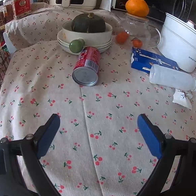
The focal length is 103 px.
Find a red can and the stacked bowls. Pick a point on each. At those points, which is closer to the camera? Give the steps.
Red can: pixel (87, 66), depth ≈ 18.1 cm
Stacked bowls: pixel (86, 39), depth ≈ 23.0 cm
Depths: 18.1 < 23.0
Closer: red can
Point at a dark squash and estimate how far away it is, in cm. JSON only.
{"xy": [88, 23], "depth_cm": 23.1}
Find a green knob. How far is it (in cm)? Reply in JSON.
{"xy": [76, 45], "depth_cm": 20.1}
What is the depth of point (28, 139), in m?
0.060
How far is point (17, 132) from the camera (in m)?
0.121
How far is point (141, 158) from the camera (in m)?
0.128
